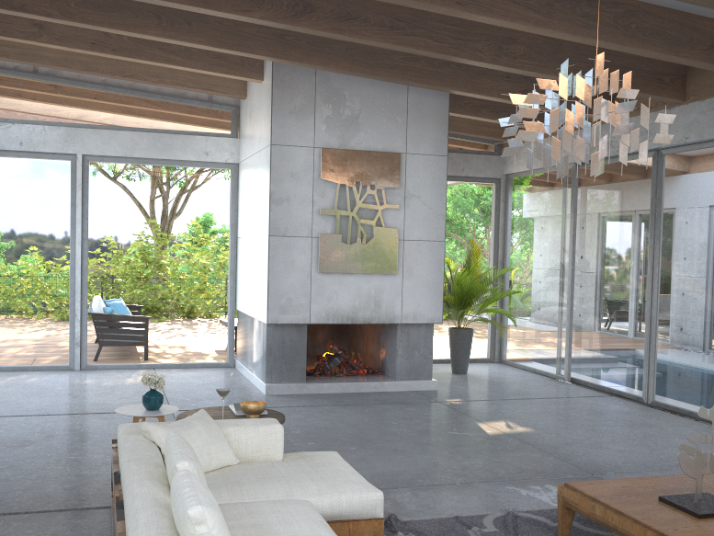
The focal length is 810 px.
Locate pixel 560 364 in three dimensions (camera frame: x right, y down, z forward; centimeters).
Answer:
(259, 123, 1034)

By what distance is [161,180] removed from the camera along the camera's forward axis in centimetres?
1046

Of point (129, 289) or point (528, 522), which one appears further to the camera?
point (129, 289)

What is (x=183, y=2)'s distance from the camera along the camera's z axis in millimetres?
6644

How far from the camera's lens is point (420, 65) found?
8526mm

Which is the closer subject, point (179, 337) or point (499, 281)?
point (179, 337)

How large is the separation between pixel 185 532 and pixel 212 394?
5.93 m

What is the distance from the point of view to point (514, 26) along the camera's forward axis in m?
6.32

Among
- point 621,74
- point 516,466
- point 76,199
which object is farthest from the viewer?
point 76,199

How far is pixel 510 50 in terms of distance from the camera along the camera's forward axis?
753 cm

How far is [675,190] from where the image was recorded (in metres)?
8.47

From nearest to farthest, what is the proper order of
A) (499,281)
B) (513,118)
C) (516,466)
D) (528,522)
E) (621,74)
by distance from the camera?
(513,118) < (528,522) < (516,466) < (621,74) < (499,281)

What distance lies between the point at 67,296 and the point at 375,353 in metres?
3.90

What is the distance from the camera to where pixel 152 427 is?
175 inches

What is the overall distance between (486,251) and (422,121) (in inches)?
127

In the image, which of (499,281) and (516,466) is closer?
(516,466)

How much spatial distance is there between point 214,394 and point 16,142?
4045 millimetres

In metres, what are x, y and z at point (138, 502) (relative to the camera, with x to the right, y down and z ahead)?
(-0.89, 0.96, 3.30)

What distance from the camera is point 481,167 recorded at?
38.5ft

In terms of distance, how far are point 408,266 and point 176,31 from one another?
11.4 feet

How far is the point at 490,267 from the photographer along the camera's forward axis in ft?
39.0

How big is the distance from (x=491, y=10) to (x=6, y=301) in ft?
22.6

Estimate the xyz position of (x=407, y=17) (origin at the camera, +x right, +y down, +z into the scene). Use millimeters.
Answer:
(444, -2203, 7220)
